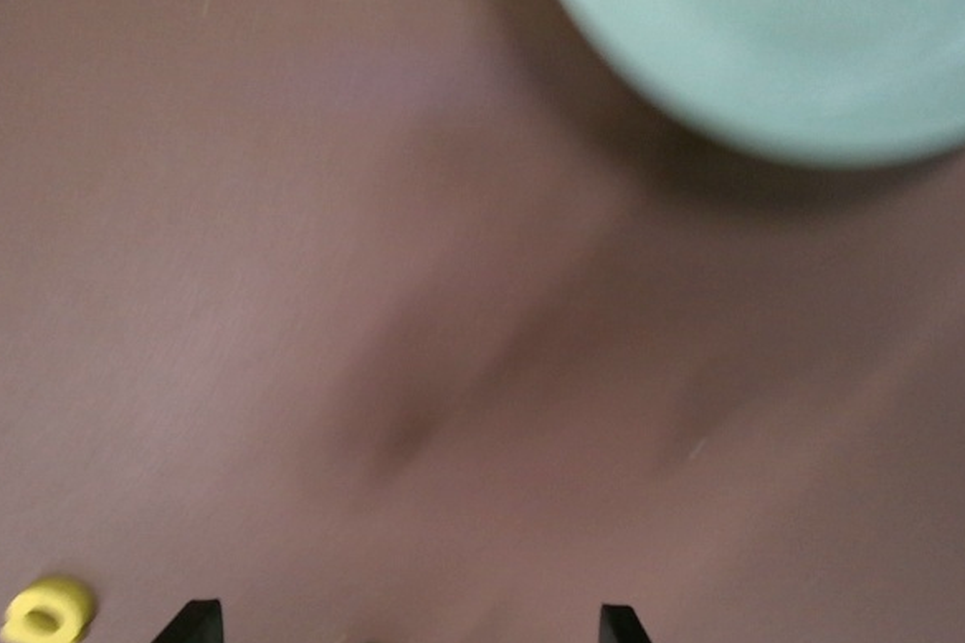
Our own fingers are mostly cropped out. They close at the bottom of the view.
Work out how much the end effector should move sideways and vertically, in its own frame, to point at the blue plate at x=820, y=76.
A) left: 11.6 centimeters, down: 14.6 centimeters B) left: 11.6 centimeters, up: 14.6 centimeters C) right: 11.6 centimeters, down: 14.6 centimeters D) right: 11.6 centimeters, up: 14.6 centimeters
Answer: D
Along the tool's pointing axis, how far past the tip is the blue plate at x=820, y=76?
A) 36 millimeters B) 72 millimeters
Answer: A
